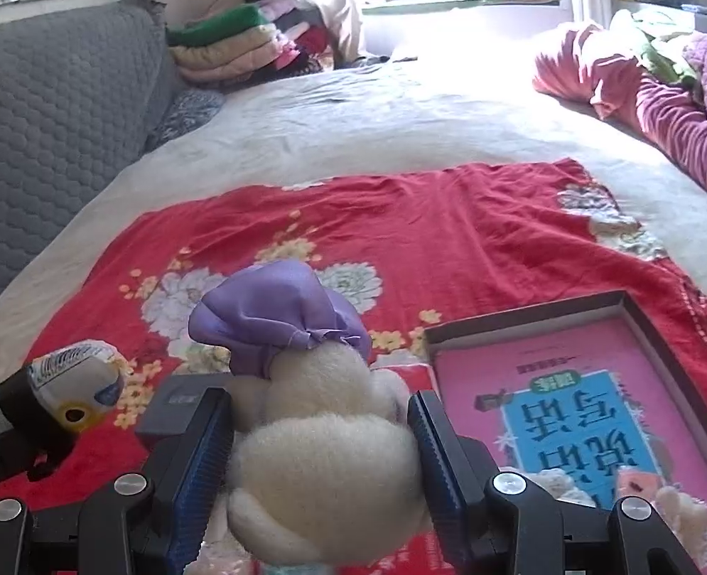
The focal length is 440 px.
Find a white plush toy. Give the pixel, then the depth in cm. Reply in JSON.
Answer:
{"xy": [327, 453], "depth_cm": 9.4}

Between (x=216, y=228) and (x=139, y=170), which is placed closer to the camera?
(x=216, y=228)

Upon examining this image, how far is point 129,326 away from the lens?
532 millimetres

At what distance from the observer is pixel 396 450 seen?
0.317 feet

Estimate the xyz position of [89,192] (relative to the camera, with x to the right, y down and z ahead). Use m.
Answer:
(-0.715, -0.259, 1.020)

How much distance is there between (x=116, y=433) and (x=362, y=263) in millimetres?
359

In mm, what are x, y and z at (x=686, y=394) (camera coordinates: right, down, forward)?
(293, 93, 293)

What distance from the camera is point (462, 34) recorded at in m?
2.490

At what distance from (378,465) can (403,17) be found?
2988 millimetres

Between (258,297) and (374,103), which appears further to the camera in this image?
(374,103)

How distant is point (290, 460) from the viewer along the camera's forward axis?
0.094 m

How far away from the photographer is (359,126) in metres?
1.033

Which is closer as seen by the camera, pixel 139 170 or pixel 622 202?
pixel 622 202

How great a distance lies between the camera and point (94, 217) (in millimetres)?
875

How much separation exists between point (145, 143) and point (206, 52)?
662 mm

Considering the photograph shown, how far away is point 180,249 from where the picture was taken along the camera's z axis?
0.661 metres

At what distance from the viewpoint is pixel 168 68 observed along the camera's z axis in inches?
61.69

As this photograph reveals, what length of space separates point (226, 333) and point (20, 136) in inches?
42.35

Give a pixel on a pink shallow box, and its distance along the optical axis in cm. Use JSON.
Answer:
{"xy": [604, 411], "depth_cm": 32.3}
